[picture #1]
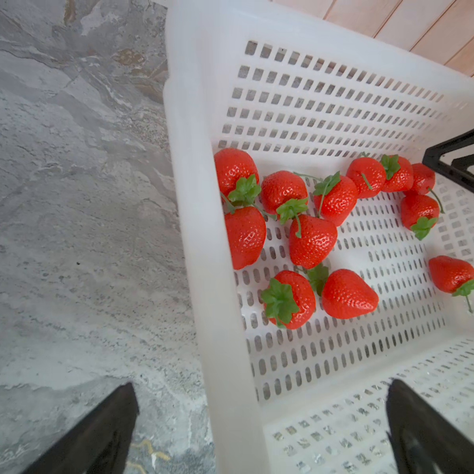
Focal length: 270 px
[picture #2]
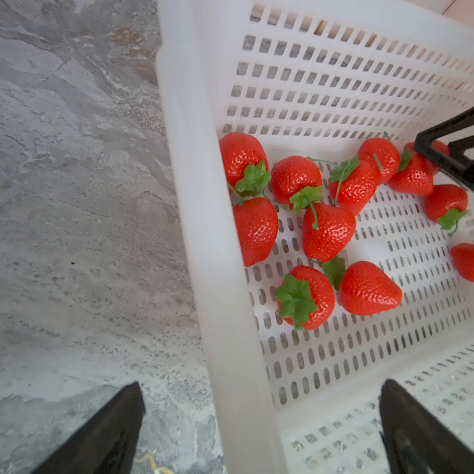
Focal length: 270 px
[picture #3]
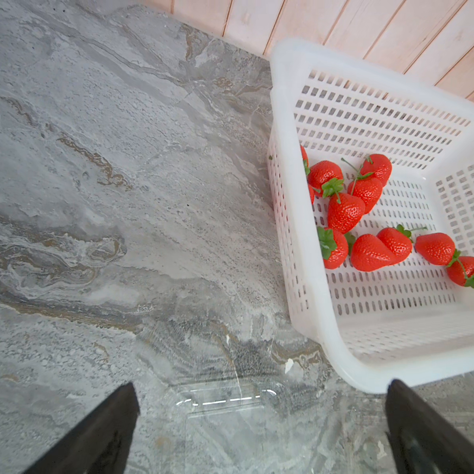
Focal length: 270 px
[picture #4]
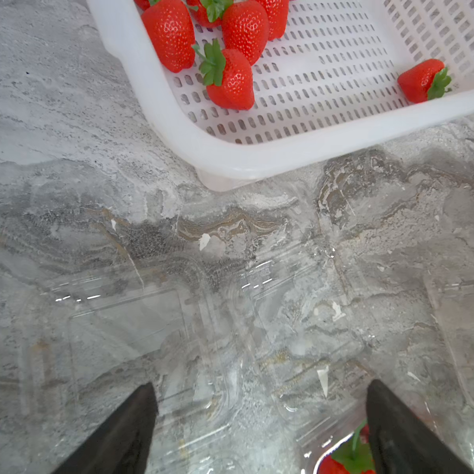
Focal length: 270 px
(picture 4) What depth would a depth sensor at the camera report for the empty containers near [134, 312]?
17.2 centimetres.
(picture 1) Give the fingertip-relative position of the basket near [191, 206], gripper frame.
Head 2.7 centimetres left, 5.3 centimetres up and 3.5 centimetres forward.
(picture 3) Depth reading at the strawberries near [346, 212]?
The camera is 28.4 centimetres from the strawberries near [346, 212].
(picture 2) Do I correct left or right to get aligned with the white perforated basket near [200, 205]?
Left.
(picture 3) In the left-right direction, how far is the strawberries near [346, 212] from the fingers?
Something like 9.1 centimetres right.
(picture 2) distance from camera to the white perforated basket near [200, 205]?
8.5 centimetres, roughly.
